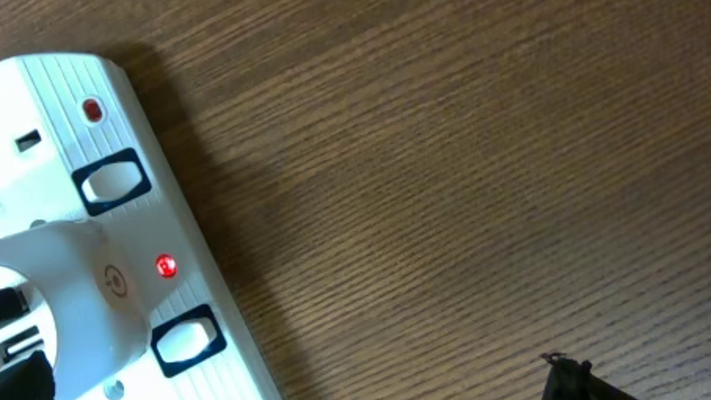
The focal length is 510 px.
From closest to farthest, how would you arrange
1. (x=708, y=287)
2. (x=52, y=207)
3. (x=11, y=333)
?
(x=11, y=333)
(x=52, y=207)
(x=708, y=287)

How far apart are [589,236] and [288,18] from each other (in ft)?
0.392

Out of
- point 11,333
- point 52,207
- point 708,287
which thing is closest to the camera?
point 11,333

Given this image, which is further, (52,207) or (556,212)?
(556,212)

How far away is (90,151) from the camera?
5.85 inches

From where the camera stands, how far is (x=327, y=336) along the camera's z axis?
0.557 feet

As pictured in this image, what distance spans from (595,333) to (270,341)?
0.103 m

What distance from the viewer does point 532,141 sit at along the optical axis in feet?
0.551

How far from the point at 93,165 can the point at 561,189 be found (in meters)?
0.146

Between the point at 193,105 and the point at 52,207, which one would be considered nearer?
the point at 52,207

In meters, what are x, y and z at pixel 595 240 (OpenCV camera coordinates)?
(0.074, 0.013, 0.168)

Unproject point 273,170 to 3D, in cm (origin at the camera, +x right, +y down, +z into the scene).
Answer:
(-2.8, -1.0, 17.0)

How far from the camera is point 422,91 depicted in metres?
0.168

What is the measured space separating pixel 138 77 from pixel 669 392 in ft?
0.656

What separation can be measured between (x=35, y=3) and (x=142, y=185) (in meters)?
0.085

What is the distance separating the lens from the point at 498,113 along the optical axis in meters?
0.168

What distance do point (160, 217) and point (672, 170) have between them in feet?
0.519

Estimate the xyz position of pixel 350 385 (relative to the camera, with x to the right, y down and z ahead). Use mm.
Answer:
(-2, 61, 170)

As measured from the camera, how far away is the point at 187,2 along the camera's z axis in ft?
0.556

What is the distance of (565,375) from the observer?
0.092m

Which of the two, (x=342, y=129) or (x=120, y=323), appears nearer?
(x=120, y=323)

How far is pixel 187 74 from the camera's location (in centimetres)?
17.0

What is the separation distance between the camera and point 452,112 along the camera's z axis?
168 mm
